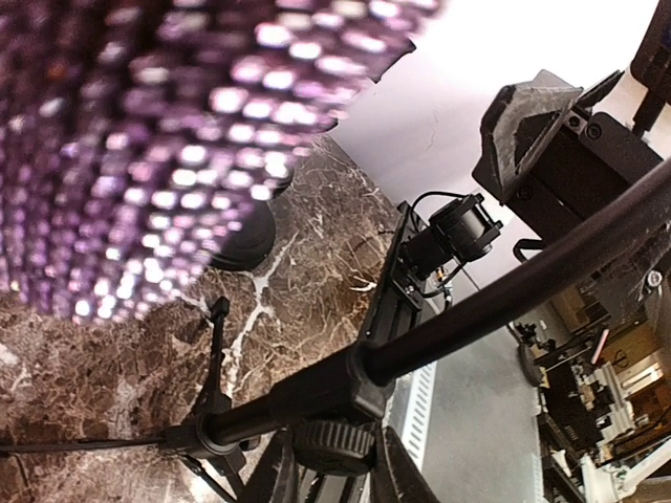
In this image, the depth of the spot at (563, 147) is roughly 142 mm.
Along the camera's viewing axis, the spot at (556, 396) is 2644 mm out.
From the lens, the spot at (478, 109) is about 616 mm away.
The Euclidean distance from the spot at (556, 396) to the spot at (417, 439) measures 3258 mm.
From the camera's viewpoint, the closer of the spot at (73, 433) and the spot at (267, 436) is the spot at (73, 433).
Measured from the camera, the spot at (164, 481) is 161 mm away.
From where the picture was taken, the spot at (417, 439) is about 331 mm away.
